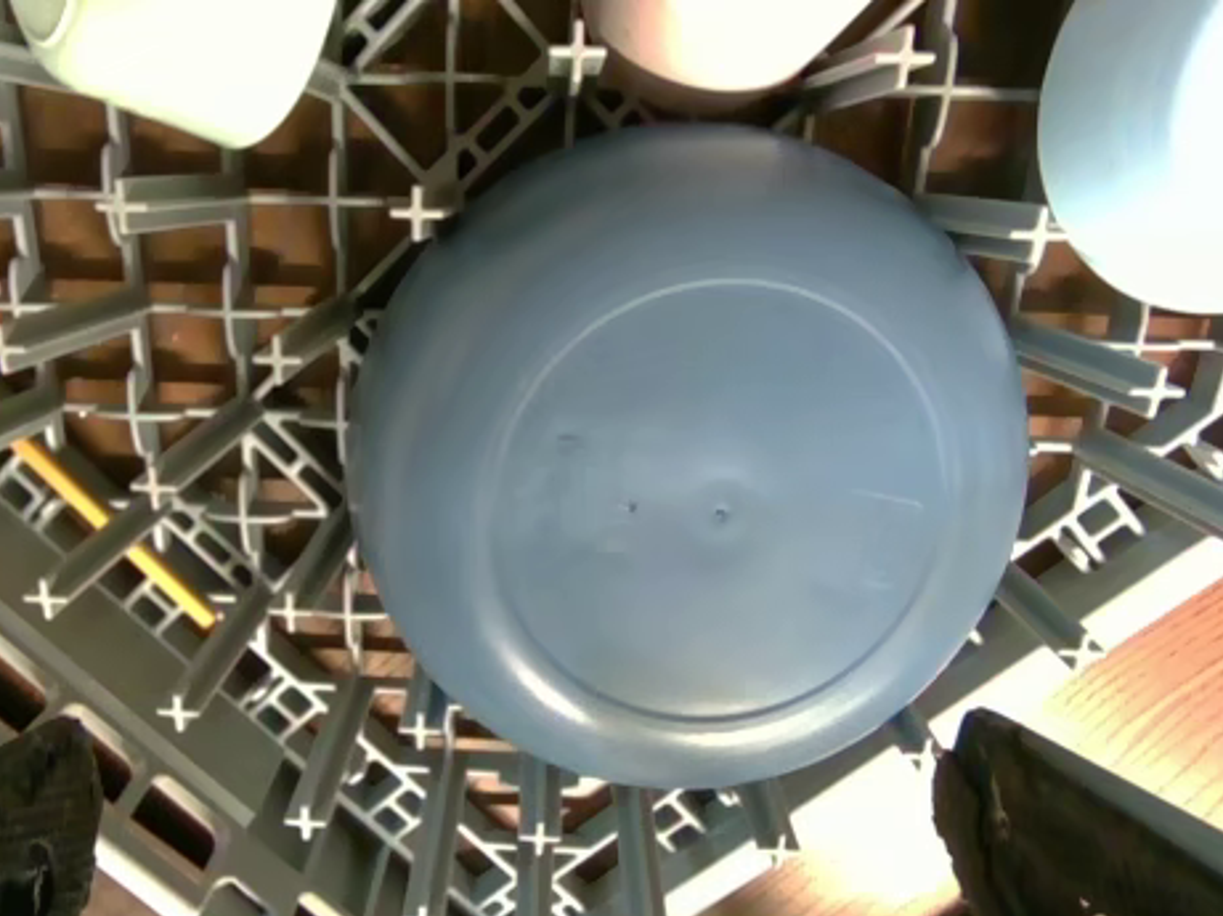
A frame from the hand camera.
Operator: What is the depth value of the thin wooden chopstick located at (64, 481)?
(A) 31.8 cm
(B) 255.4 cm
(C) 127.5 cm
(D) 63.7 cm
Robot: (A)
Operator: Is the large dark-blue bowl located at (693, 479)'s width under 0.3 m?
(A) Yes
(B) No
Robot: (A)
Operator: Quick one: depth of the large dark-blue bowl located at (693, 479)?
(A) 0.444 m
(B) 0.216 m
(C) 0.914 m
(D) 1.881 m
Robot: (B)
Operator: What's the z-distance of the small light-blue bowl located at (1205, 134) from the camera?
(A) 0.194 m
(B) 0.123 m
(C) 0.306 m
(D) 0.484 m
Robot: (A)
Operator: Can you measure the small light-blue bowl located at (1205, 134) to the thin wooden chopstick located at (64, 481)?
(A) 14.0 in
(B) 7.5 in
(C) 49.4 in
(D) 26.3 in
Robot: (A)
